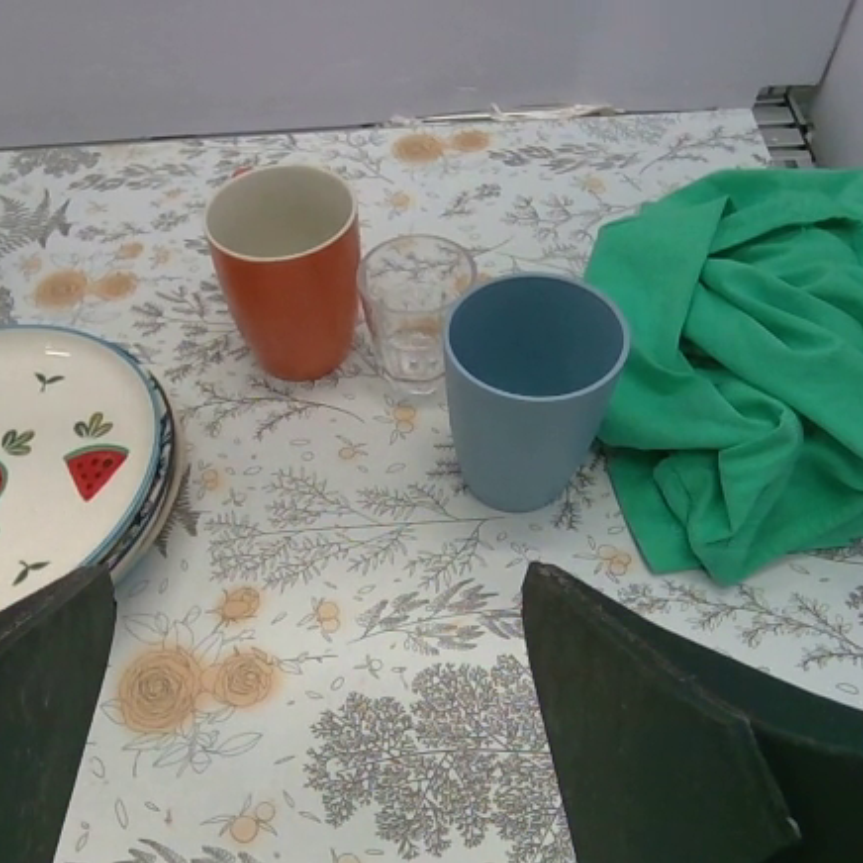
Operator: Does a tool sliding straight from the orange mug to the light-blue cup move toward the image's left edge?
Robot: no
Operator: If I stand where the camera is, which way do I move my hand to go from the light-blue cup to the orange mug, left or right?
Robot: left
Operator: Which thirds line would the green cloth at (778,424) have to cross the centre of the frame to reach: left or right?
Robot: left
